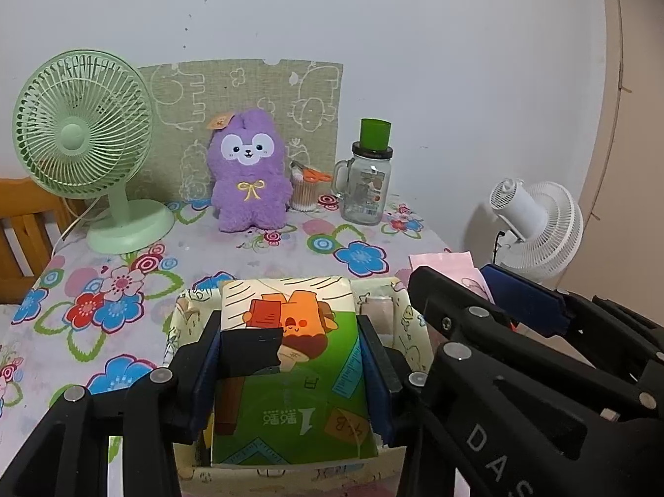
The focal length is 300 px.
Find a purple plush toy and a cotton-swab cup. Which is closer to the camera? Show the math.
Purple plush toy: at (250, 172), depth ≈ 47.7 cm
Cotton-swab cup: at (304, 188), depth ≈ 54.5 cm
Compare the depths: 47.7 < 54.5
Closer: purple plush toy
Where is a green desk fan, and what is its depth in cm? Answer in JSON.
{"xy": [87, 143], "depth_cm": 30.4}
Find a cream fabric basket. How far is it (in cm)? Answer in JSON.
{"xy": [408, 330], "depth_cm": 22.4}
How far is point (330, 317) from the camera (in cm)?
10.4
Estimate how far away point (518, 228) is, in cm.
58.4
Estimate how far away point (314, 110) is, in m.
0.550
